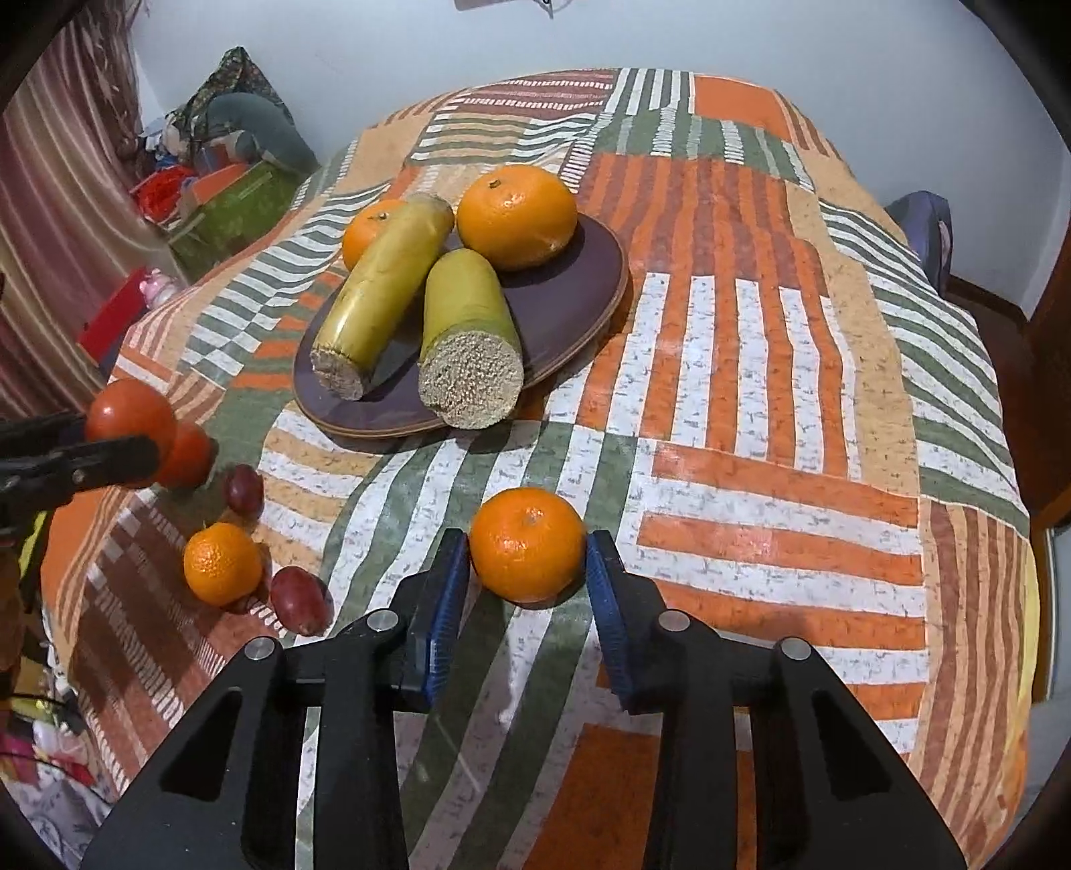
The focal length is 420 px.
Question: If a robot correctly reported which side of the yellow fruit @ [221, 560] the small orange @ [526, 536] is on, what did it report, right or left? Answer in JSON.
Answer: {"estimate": "right"}

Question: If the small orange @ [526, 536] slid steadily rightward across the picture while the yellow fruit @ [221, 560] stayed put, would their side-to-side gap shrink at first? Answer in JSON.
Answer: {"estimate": "no"}

